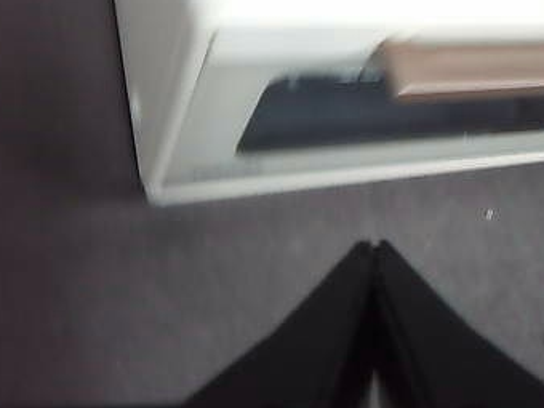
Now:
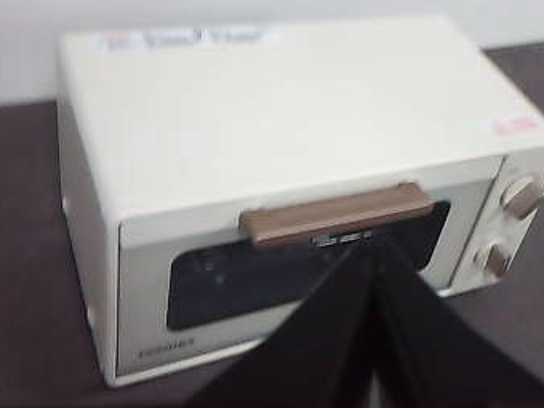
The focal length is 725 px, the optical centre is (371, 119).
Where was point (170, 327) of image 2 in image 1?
[240, 150]
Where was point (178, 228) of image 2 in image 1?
[287, 49]
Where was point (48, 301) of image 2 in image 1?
[76, 57]
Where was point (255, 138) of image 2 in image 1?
out of view
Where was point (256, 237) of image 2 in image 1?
[401, 85]
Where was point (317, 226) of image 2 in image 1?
[476, 87]
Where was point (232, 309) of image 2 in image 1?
[318, 140]
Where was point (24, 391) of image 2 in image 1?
[38, 171]
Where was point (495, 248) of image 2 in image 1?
out of view
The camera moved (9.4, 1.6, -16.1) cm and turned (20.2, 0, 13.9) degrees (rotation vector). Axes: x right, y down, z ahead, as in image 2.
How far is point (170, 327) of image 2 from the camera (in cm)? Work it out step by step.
Match in image 1: (240, 150)
Lens distortion: small
With the camera's turn undone = (240, 150) rotated by (-20.2, 0, -13.9) degrees = (273, 454)
Shift in y = 454 - 327 = 127 px
Pixels from centre = 454 - 119 = 335 px
Depth = (focal length * move down - pixels from centre * move ahead) / shift = (725 * 1.6 - 335 * (-16.1)) / 127 = (1160 - (-5393.5)) / 127 = 6553.5 / 127 = 51.6 cm
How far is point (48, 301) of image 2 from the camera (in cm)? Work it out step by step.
Match in image 1: (76, 57)
Lens distortion: small
With the camera's turn undone = (76, 57) rotated by (-20.2, 0, -13.9) degrees = (87, 393)
Shift in y = 393 - 301 = 92 px
Pixels from centre = 393 - 119 = 274 px
Depth = (focal length * move down - pixels from centre * move ahead) / shift = (725 * 1.6 - 274 * (-16.1)) / 92 = (1160 - (-4411.4)) / 92 = 5571.4 / 92 = 60.6 cm
